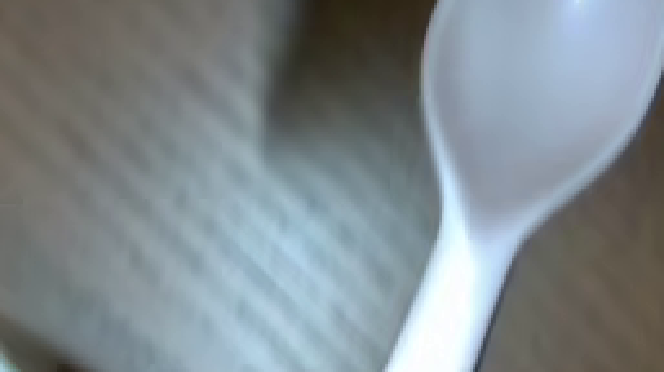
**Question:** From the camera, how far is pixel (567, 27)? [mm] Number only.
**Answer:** 117

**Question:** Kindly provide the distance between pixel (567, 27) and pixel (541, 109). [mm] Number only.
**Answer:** 13

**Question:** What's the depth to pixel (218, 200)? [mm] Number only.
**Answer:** 145

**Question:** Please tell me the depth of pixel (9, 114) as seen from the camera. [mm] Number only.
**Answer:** 147

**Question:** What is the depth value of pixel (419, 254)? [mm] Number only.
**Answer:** 139

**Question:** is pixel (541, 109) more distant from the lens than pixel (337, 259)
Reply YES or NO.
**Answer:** NO

